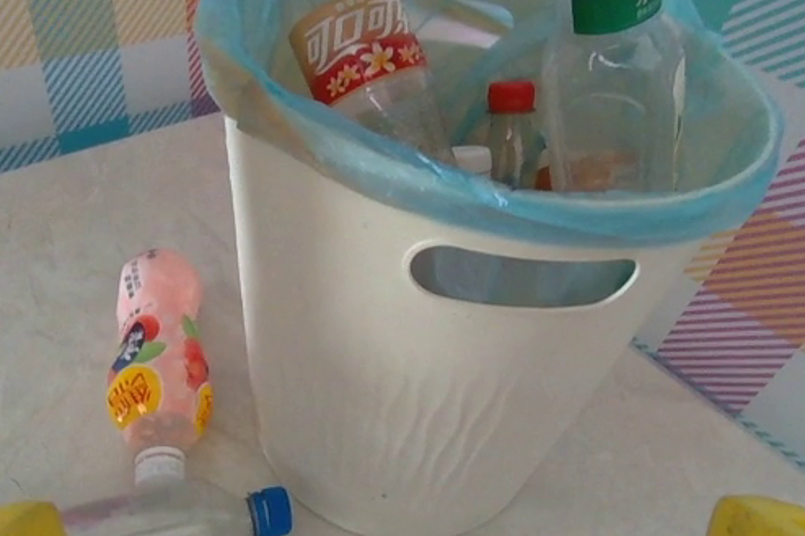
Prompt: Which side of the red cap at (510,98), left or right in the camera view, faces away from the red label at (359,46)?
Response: Right

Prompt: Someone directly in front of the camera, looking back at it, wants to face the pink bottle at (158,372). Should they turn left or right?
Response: Right

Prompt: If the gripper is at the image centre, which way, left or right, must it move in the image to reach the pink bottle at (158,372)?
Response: Left

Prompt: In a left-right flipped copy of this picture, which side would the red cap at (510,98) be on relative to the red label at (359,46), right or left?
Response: Left

